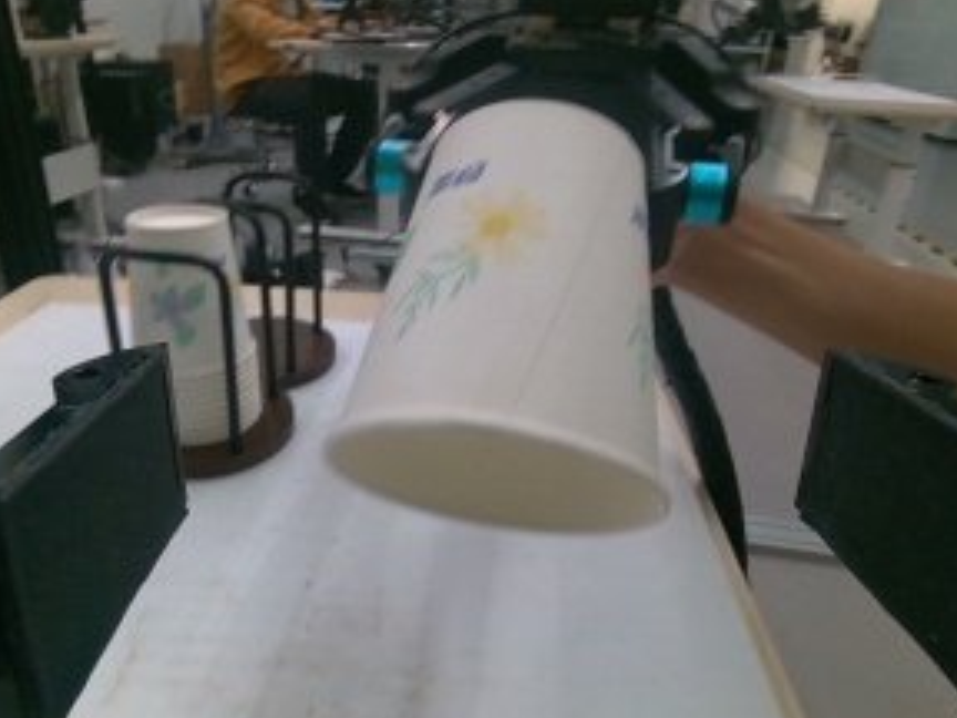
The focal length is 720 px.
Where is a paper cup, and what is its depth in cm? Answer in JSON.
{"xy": [496, 430], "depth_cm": 11.6}
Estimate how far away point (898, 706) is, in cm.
105.5
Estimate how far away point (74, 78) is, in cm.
244.8
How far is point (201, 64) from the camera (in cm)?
437.0
